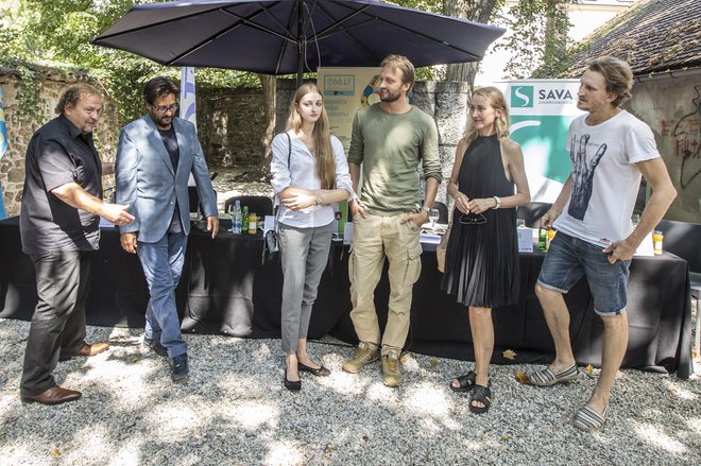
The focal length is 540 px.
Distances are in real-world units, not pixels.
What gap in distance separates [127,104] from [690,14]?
12304 mm

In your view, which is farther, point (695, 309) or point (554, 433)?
point (695, 309)

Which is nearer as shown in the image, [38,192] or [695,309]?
[38,192]

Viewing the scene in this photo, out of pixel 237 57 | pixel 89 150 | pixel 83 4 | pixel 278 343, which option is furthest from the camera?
pixel 83 4

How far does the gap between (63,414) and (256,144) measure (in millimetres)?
15049

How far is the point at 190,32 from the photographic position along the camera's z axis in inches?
152

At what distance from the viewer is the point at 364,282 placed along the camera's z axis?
3320mm

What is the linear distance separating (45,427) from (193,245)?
1.50 m

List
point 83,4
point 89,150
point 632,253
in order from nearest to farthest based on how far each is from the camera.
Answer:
point 632,253, point 89,150, point 83,4

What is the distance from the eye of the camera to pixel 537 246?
3.69 m

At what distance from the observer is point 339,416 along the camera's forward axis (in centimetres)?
290

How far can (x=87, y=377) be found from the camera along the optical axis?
128 inches

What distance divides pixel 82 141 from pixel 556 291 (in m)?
2.79

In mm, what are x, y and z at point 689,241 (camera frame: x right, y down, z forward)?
(2639, 66, 4191)

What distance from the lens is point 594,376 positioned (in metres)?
3.45

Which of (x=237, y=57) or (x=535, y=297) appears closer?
(x=535, y=297)

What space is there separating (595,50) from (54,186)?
14671 millimetres

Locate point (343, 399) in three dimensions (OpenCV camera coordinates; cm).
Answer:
(-4, 95, 308)

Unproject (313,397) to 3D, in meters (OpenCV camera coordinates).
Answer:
(-0.21, 0.94, 3.09)

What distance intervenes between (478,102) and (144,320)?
285 cm

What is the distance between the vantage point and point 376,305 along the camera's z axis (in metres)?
3.75

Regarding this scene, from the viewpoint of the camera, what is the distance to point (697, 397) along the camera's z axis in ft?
10.5

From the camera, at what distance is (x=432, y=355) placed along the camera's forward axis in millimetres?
3719
